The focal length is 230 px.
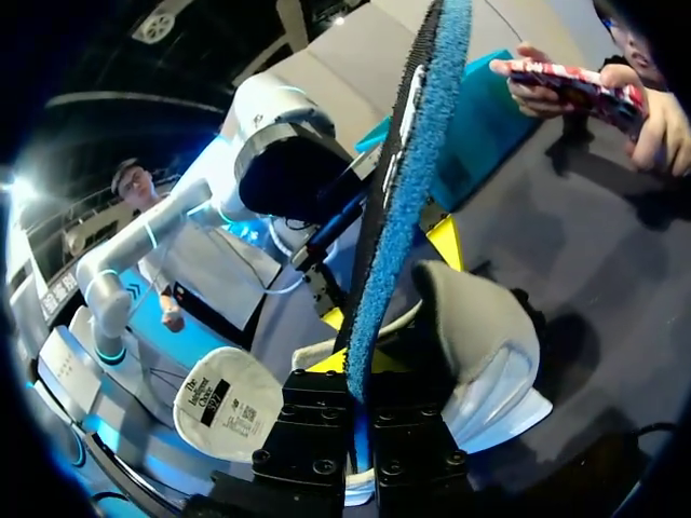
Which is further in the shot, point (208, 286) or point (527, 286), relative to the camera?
point (208, 286)

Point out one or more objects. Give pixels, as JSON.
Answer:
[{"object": "blue underside", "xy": [416, 182]}]

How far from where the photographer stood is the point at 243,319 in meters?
0.903

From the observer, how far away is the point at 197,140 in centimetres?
380.9

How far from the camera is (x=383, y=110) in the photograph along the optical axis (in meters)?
1.669

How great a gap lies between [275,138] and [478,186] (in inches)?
11.10

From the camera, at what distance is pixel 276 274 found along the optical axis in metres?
0.993

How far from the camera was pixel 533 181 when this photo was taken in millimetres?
206

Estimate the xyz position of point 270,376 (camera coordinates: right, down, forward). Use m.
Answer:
(-0.060, 0.074, 0.131)

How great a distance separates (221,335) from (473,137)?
294.4cm

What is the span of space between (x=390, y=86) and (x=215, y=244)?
185.4cm

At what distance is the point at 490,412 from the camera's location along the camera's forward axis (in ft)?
0.241

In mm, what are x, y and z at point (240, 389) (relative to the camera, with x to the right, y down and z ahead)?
(-79, 81, 118)

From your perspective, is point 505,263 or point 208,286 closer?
point 505,263

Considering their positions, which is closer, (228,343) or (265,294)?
(265,294)

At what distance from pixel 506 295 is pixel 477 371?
36 millimetres

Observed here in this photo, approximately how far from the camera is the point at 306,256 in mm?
203

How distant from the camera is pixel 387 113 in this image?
1.685 m
